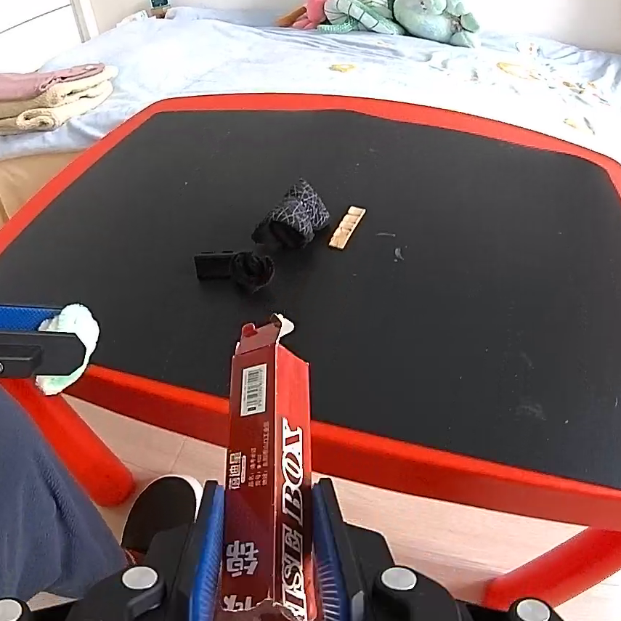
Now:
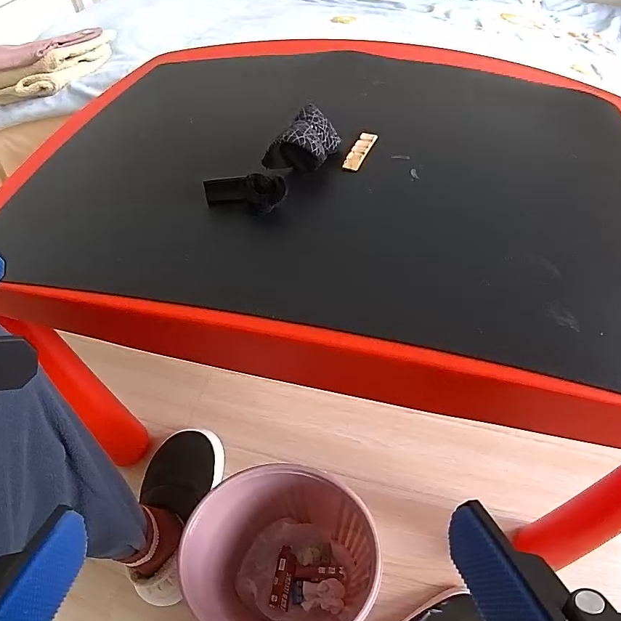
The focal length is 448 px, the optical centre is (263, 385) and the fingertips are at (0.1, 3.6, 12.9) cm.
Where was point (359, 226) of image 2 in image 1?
[342, 311]
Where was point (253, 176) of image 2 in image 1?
[242, 255]
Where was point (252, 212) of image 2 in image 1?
[240, 291]
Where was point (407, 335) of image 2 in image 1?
[380, 428]
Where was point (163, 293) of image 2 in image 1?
[152, 375]
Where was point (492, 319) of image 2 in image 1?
[462, 411]
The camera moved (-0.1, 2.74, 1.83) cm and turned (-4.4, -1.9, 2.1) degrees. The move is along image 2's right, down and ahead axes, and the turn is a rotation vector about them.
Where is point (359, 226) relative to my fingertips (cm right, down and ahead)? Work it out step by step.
In image 1: (342, 311)
Lens distortion: too large to triangulate
Estimated depth ≈ 26.7 cm
Right of the camera ≈ 6.1 cm
Down from the camera ≈ -10.1 cm
From the fingertips = (right, down, depth) - fingertips = (6.1, -10.1, 26.7) - (0.1, 3.6, 12.9) = (6.0, -13.7, 13.8) cm
Would the fingertips close on that exact spot? no
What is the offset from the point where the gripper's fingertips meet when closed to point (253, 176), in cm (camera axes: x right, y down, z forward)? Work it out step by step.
In image 1: (242, 255)
Lens distortion: too large to triangulate
Estimated depth ≈ 27.5 cm
Right of the camera ≈ -0.7 cm
Down from the camera ≈ -13.8 cm
From the fingertips = (right, down, depth) - fingertips = (-0.7, -13.8, 27.5) - (0.1, 3.6, 12.9) = (-0.8, -17.4, 14.6) cm
Would the fingertips close on that exact spot? no
